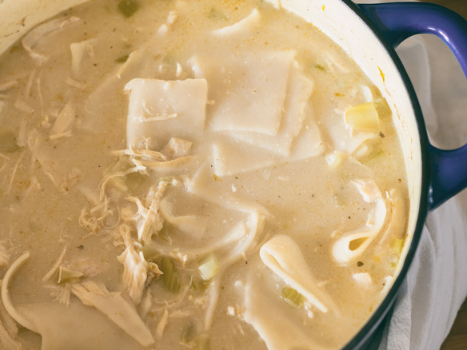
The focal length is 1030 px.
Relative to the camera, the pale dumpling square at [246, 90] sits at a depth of 22 in.
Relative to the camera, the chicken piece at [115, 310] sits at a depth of 20 in.
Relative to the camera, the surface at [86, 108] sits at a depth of 22 in.
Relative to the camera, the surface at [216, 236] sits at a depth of 21 in.
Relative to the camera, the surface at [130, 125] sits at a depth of 22 in.
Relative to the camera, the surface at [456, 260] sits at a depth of 24 in.
